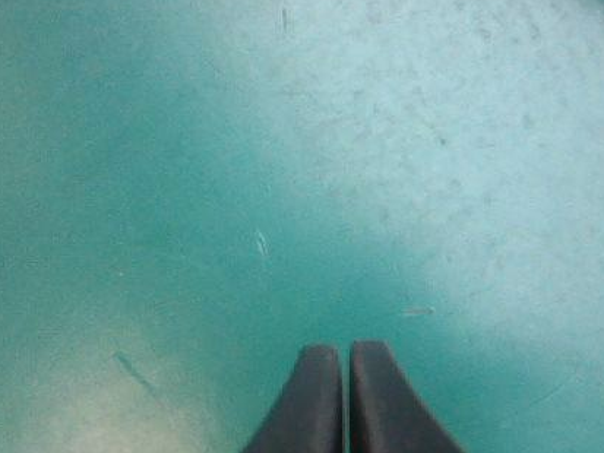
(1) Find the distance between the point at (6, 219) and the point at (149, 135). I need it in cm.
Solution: About 5.1cm.
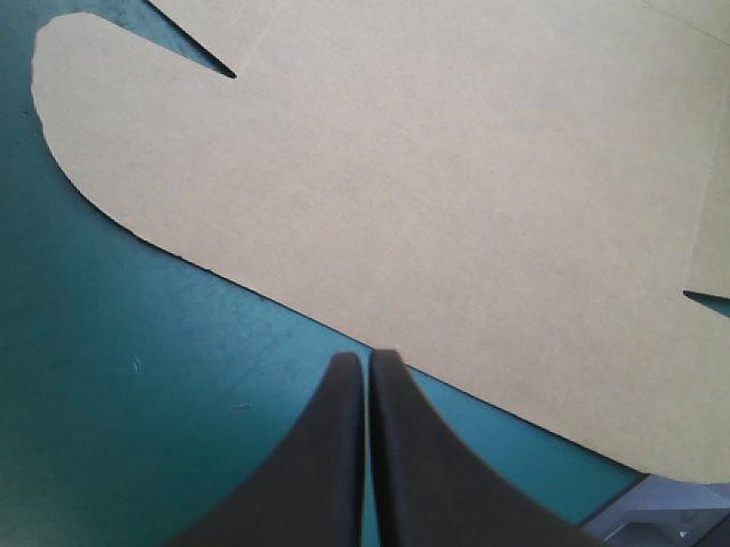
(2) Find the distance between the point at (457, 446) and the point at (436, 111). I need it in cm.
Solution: About 26.7cm.
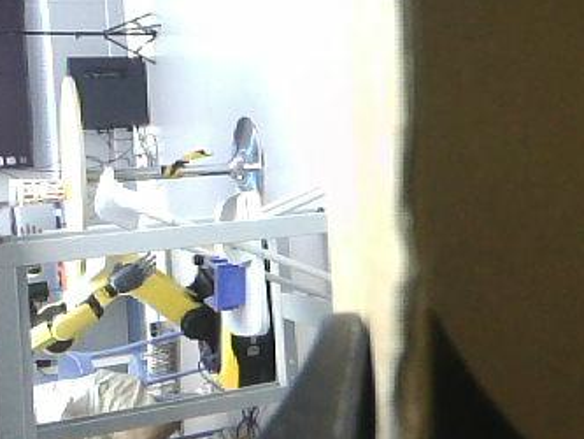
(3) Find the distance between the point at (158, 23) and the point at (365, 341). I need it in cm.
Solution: About 361.7cm.
